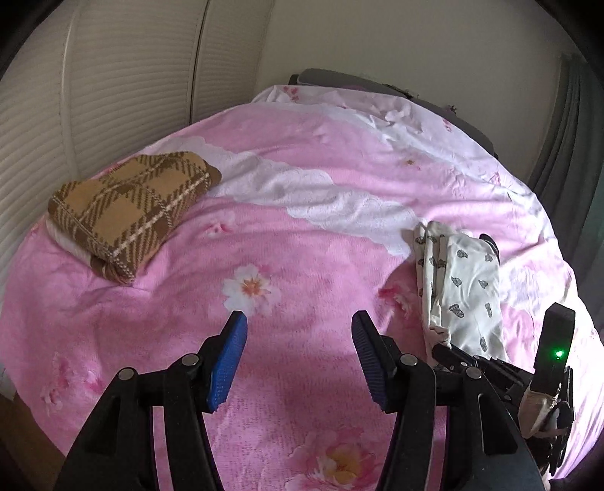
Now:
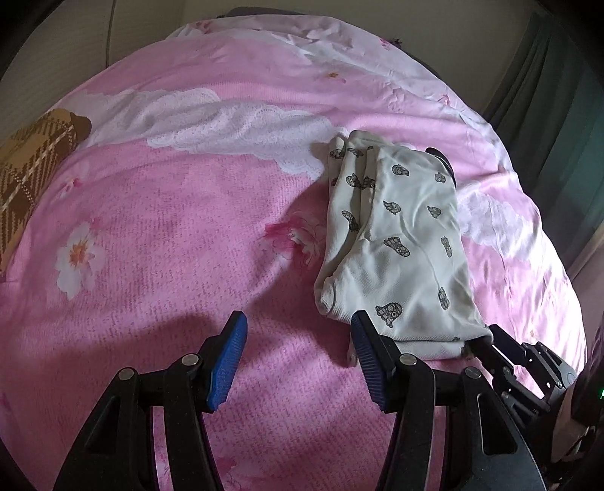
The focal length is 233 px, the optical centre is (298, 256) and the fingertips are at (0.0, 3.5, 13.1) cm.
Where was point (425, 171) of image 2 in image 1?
[478, 253]
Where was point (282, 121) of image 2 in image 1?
[381, 210]
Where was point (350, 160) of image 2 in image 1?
[429, 246]
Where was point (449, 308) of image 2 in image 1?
[487, 351]
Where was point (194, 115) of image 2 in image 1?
[318, 194]
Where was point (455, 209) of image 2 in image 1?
[497, 281]
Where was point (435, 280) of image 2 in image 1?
[478, 332]
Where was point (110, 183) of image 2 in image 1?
[269, 240]
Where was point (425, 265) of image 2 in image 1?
[472, 322]
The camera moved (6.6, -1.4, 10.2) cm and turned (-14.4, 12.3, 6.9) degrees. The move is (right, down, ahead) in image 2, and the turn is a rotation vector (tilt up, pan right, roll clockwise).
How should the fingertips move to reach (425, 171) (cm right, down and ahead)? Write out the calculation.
Match in image 1: (478, 253)
Lens distortion: too large to triangulate
Depth ≈ 23.6 cm
Right of the camera ≈ 15.3 cm
Down from the camera ≈ -10.2 cm
From the fingertips = (right, down, depth) − fingertips = (15.3, -10.2, 23.6) − (0.0, 3.5, 13.1) = (15.3, -13.7, 10.5) cm
Would the fingertips close on that exact spot? no
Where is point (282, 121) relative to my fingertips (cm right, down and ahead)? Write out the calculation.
Match in image 1: (381, 210)
Lens distortion: too large to triangulate
Depth ≈ 24.9 cm
Right of the camera ≈ -1.9 cm
Down from the camera ≈ -16.4 cm
From the fingertips = (right, down, depth) − fingertips = (-1.9, -16.4, 24.9) − (0.0, 3.5, 13.1) = (-1.9, -19.9, 11.8) cm
Would the fingertips close on that exact spot? no
